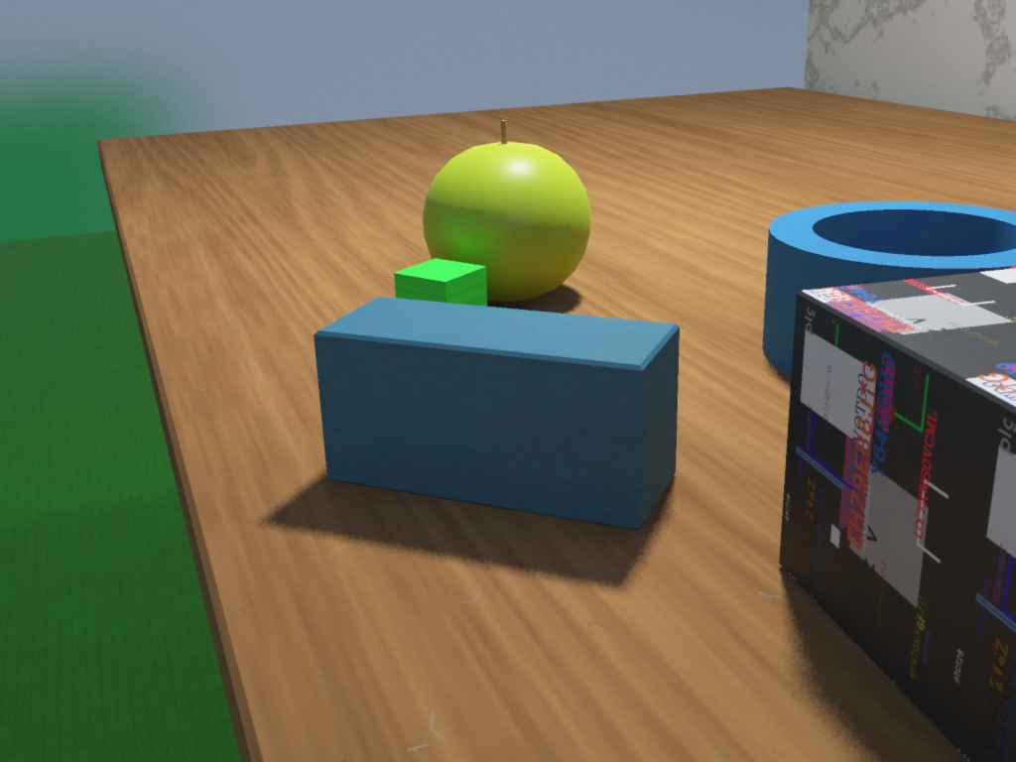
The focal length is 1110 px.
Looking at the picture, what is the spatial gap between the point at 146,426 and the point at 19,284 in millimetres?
1494

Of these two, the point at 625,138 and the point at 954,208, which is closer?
the point at 954,208

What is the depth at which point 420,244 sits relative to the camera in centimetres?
61.8

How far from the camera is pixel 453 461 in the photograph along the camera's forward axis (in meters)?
0.316

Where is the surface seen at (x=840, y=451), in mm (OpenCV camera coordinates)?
(73, 16, 245)

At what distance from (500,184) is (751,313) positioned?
122 millimetres

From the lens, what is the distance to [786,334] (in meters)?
0.407

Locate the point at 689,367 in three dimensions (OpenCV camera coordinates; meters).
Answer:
(0.069, -0.005, 0.421)

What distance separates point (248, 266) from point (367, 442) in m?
0.286

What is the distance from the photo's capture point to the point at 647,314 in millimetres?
485

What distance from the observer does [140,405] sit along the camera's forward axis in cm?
261.5

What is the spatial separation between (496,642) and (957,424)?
0.112 metres

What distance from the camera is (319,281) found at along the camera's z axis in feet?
1.810

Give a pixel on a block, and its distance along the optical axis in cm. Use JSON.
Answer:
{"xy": [502, 407], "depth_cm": 30.4}

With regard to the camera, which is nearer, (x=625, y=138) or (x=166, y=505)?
(x=625, y=138)

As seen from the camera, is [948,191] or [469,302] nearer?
[469,302]

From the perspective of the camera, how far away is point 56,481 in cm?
223.4

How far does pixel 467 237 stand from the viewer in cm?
47.2
